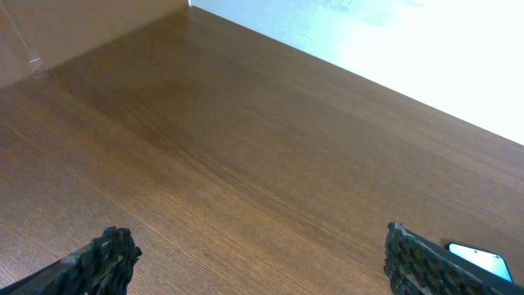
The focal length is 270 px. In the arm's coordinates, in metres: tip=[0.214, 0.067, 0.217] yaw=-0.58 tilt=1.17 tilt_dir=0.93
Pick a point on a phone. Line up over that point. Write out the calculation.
Phone: pixel (486, 259)
Spot straight below the gripper: below the picture
Error right in the picture ≈ 0.333 m
Error up in the picture ≈ 0.081 m
Picture right, in the arm's axes = (cos(yaw), sin(yaw)) = (cos(-0.58), sin(-0.58)) = (0.836, -0.548)
Picture up, in the arm's axes = (-sin(yaw), cos(yaw)) = (0.548, 0.836)
Move = error right · picture right + error up · picture up = 0.333 · (0.836, -0.548) + 0.081 · (0.548, 0.836) = (0.323, -0.115) m
Goal = tip + move = (0.214, 0.067) + (0.323, -0.115) = (0.537, -0.048) m
Length of the move = √(0.323² + (-0.115)²) = 0.343 m
Already lined up (within 0.02 m)? 0.343 ≥ 0.02, so no
